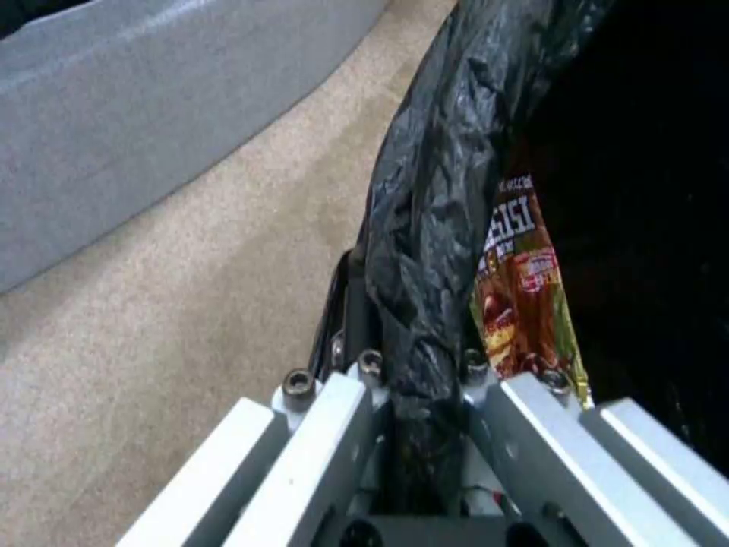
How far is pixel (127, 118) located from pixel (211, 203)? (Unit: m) roughly 0.13 m
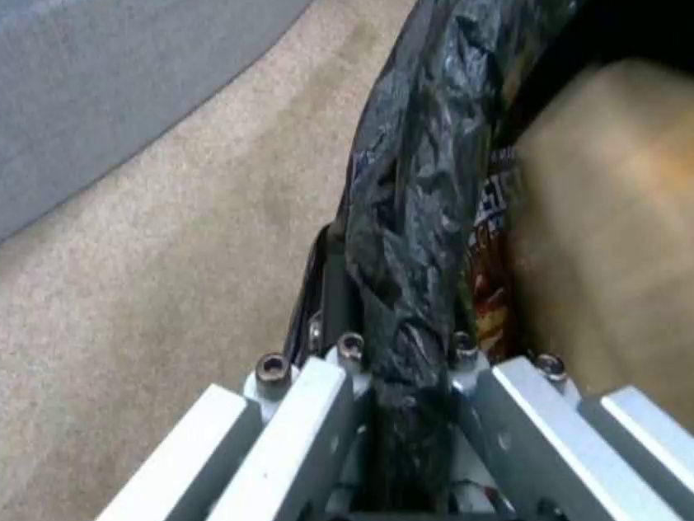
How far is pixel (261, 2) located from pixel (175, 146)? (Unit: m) roughly 0.19 m
